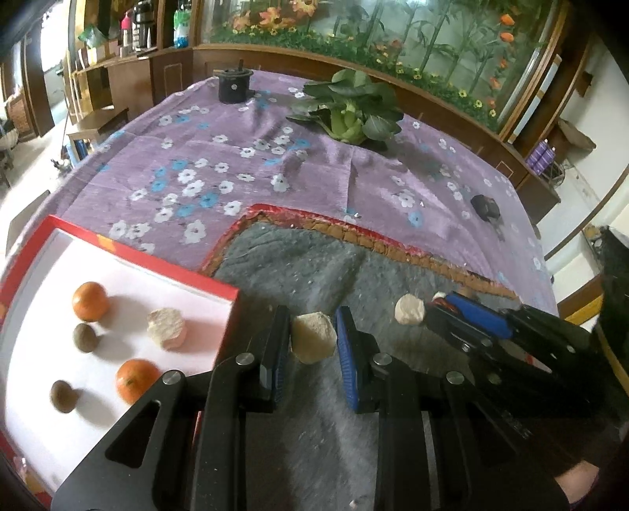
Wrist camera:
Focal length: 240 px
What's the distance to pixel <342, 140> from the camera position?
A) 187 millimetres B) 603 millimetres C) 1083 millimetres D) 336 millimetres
D

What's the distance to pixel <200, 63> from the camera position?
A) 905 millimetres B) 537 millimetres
A

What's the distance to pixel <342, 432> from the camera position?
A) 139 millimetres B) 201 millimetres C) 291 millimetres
A

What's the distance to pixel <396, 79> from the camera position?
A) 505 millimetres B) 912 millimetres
B

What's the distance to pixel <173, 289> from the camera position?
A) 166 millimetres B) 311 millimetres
A

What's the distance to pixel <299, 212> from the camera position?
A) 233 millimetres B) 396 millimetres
A

